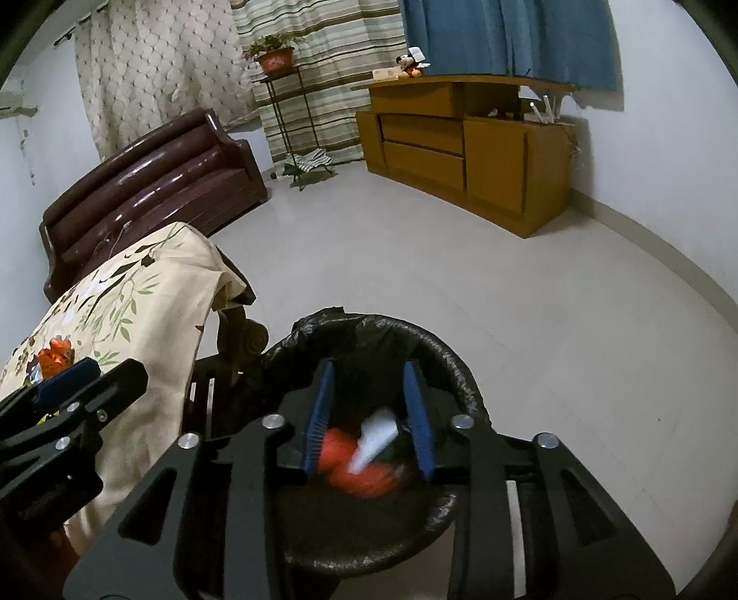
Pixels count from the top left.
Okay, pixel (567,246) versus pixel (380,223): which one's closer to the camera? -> Pixel (567,246).
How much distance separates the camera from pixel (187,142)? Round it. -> 1.8 m.
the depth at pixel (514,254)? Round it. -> 1.0 m.
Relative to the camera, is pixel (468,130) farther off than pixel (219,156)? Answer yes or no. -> No.
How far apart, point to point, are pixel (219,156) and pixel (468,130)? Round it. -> 1.9 m.
